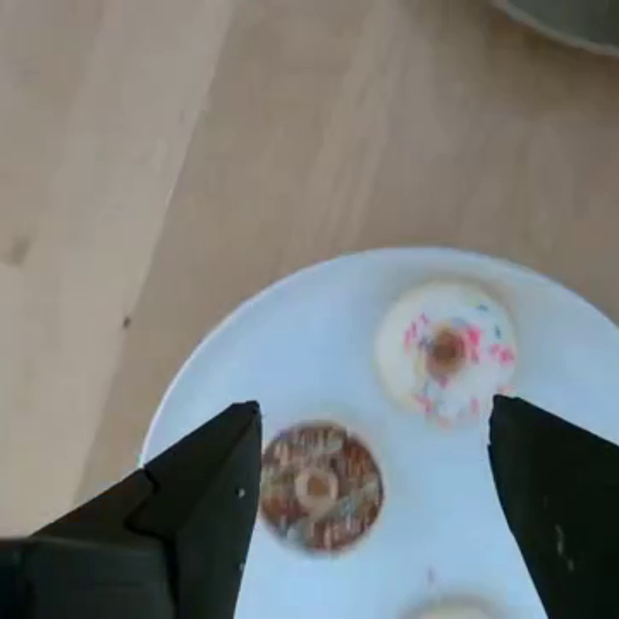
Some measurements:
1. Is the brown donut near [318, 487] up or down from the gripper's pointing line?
down
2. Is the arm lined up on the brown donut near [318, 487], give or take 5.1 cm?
no
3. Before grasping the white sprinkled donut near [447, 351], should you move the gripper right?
yes
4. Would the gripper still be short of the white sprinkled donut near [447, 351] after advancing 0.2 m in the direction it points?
no
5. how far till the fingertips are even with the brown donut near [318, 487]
6.6 cm
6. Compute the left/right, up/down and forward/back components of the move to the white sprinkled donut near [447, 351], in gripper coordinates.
3.5 cm right; 2.3 cm down; 8.3 cm forward
